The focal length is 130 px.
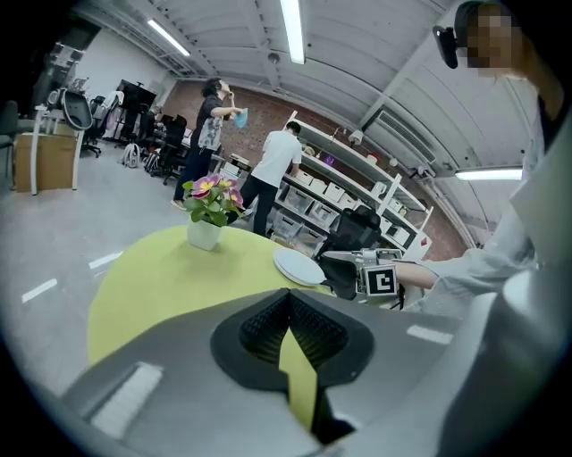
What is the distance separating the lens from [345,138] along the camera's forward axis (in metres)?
2.230

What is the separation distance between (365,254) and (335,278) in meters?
0.857

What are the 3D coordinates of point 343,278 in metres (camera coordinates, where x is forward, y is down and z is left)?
(1.053, 0.438, -0.475)

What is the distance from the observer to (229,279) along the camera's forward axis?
0.728 feet

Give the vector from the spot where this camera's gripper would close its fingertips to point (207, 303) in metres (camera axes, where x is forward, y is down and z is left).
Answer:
(0.050, 0.057, 0.120)

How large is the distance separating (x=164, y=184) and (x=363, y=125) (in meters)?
3.681

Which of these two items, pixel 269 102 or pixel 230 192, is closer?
pixel 230 192

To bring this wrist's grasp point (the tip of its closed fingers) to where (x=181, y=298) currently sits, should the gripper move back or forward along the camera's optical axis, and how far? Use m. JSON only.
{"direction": "forward", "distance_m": 0.033}

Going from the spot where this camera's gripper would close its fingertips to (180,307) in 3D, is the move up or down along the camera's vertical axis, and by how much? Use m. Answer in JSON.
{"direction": "down", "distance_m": 0.051}

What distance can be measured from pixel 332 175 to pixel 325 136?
637 millimetres

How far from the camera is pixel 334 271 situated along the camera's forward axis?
42.69 inches

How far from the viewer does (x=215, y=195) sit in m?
0.214

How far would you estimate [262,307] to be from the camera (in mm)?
72

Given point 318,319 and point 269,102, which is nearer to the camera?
point 318,319

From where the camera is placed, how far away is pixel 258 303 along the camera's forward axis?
0.245 feet

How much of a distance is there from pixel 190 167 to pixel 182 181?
210 millimetres

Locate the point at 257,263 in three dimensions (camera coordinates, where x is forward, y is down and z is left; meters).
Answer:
(0.308, 0.088, 0.069)

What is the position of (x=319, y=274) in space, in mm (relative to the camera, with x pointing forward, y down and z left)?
(385, 144, -96)

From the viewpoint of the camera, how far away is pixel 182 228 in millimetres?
266

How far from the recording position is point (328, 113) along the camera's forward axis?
2094mm

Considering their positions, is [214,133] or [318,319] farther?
[214,133]

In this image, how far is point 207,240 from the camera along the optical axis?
24.1 centimetres

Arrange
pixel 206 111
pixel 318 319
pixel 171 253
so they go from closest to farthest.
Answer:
pixel 318 319
pixel 171 253
pixel 206 111

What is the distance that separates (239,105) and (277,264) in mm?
3560

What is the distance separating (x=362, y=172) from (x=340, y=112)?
1327 mm

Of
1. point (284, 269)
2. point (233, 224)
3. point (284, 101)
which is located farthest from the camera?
point (284, 101)

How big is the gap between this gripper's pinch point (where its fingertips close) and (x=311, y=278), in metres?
0.256
